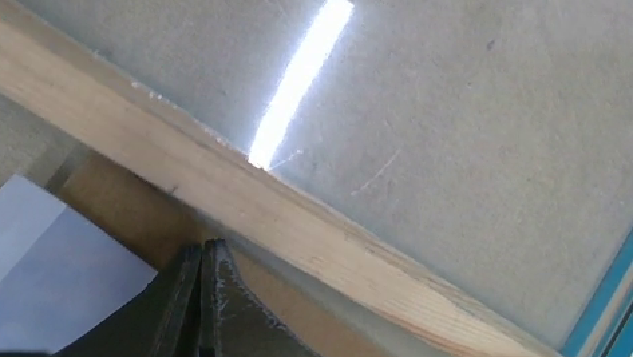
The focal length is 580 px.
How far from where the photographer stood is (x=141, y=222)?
14.5cm

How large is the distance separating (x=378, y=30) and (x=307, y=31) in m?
0.023

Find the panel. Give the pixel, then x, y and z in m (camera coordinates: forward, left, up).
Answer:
(119, 210), at (0.142, 0.050, -0.008)

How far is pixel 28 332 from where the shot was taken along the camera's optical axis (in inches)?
5.38

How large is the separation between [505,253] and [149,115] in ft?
0.465

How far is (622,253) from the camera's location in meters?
0.240

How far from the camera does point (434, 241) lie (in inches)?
7.78

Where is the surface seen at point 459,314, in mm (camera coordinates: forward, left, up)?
(180, -41, -40)

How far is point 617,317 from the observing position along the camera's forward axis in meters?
0.234

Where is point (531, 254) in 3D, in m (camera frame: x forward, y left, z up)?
(0.220, -0.076, -0.027)

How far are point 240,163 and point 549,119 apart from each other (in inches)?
4.87

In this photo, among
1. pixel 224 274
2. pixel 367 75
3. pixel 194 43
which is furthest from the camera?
pixel 367 75

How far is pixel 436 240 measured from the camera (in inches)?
7.79

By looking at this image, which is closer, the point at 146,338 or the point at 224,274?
the point at 146,338

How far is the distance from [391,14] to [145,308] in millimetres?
117

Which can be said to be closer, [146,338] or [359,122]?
[146,338]

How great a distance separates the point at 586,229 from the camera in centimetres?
23.0

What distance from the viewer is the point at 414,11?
0.177 m
